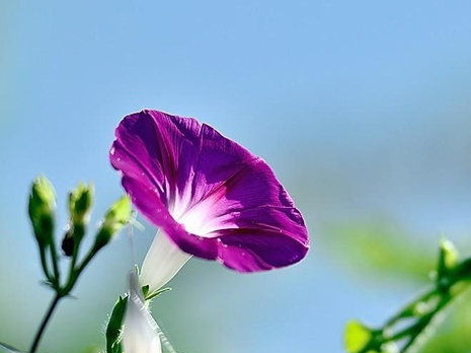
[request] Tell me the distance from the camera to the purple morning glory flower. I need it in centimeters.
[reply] 40.3 centimeters
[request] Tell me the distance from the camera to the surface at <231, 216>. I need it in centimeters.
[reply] 40.3 centimeters
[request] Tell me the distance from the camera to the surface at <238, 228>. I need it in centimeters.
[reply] 39.4 centimeters
